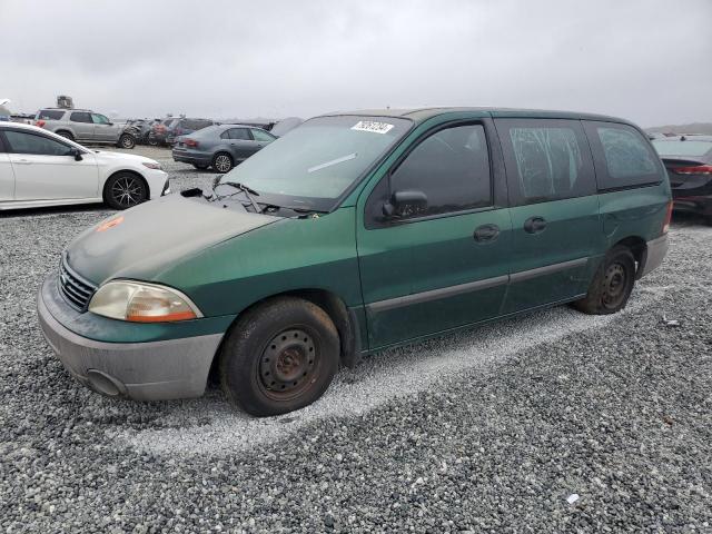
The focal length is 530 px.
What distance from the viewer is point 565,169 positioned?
152 inches

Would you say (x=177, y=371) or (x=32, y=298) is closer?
(x=177, y=371)

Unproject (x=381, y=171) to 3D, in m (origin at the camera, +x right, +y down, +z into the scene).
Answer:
(0.14, -0.54, 2.98)

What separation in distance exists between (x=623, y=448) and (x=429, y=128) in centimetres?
206

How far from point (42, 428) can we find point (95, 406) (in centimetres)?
28

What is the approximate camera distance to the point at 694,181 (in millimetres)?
8273

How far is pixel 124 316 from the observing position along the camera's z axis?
8.11 feet

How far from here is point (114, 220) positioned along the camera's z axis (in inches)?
132

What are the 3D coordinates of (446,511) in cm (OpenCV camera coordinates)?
(39, 105, 225)

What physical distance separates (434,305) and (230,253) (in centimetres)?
129

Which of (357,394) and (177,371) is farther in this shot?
(357,394)

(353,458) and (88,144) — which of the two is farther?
(88,144)

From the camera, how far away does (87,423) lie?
9.05 feet

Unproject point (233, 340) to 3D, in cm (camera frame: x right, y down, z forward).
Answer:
(-61, 37, 263)

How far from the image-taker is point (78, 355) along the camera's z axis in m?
2.52

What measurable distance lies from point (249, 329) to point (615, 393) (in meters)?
2.28

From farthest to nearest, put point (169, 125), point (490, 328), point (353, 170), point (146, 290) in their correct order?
point (169, 125)
point (490, 328)
point (353, 170)
point (146, 290)

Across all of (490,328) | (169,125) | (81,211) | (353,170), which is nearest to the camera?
(353,170)

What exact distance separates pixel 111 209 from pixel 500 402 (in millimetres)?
7860

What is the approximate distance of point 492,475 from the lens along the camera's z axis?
2.48 meters

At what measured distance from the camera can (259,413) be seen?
9.20 feet

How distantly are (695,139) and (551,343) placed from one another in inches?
290

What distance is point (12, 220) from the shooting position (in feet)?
25.2
